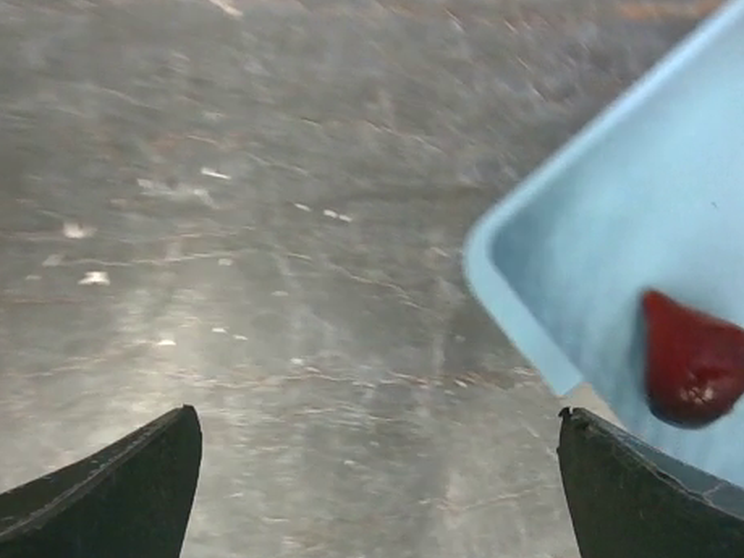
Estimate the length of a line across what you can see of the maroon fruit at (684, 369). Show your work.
Physical size: about 4.9 cm
Edges: (663, 420), (708, 316)
Apparent size = sqrt((708 - 663)^2 + (420 - 316)^2) = 113 px
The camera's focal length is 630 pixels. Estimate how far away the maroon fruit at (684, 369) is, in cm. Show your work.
Depth = focal length * physical size / apparent size = 630 * 4.9 / 113 = 27.3 cm
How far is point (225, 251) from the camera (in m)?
0.300
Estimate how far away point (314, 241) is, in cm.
29.9
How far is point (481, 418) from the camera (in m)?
0.305
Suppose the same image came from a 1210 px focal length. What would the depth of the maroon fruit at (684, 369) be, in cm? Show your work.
Depth = focal length * physical size / apparent size = 1210 * 4.9 / 113 = 52.5 cm
